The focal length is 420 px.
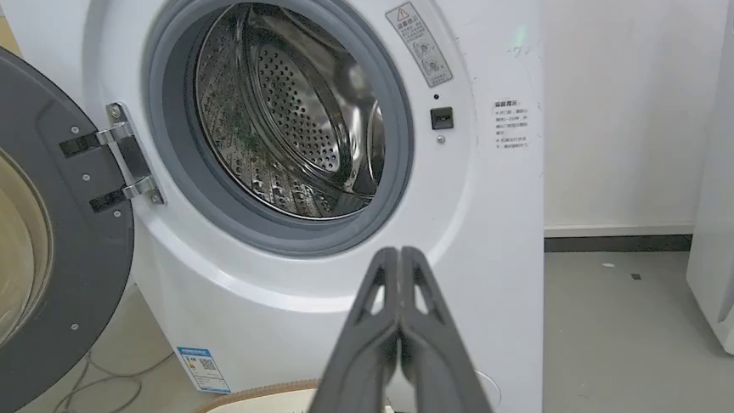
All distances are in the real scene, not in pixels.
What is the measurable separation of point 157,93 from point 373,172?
1.484 feet

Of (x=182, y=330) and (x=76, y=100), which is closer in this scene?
(x=76, y=100)

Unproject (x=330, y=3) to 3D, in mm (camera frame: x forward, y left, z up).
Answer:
(416, 34, 195)

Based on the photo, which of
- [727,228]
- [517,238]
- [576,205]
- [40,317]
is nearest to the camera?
[517,238]

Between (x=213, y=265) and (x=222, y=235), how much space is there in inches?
2.26

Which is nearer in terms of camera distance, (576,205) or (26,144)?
(26,144)

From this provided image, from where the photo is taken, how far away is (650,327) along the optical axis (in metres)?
0.724

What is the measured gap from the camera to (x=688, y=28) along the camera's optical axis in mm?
719

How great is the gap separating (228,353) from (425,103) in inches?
20.67

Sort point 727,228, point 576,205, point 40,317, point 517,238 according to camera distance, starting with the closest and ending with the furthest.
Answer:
point 517,238, point 40,317, point 727,228, point 576,205

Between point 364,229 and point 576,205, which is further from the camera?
point 576,205

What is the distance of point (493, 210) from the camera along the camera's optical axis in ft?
1.448

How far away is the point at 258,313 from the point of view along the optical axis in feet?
2.037

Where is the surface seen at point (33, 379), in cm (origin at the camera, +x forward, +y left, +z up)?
(51.5, 41.6, -21.5)

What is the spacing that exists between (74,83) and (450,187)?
475mm

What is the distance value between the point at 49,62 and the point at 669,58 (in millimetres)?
975

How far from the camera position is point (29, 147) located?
47.8 cm

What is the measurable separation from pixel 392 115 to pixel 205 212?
0.308m

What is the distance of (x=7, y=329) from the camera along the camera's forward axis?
1.557 ft

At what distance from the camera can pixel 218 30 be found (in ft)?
1.863

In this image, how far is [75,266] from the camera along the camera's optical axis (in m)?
0.528

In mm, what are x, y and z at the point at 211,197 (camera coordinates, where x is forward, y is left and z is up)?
(587, 214, 12)

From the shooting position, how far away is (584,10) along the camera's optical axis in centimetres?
76.3
